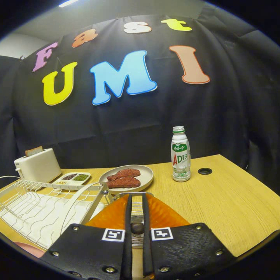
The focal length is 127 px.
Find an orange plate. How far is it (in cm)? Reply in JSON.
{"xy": [147, 183], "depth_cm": 35.8}
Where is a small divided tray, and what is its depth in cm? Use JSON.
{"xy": [74, 179], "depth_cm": 46.2}
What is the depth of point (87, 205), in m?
0.302
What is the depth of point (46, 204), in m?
0.283
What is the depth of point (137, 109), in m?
0.554
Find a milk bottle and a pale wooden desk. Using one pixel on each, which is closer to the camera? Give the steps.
Milk bottle: at (180, 155), depth ≈ 34.1 cm
Pale wooden desk: at (235, 202), depth ≈ 19.9 cm
Depths: 19.9 < 34.1
Closer: pale wooden desk
